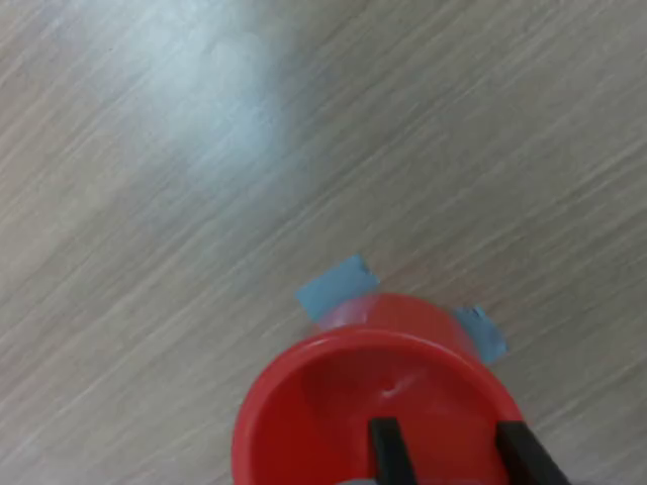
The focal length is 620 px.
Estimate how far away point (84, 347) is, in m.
0.29
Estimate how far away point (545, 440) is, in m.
0.26
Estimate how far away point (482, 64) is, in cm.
23.7
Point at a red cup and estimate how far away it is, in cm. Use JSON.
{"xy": [317, 442], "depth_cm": 26.0}
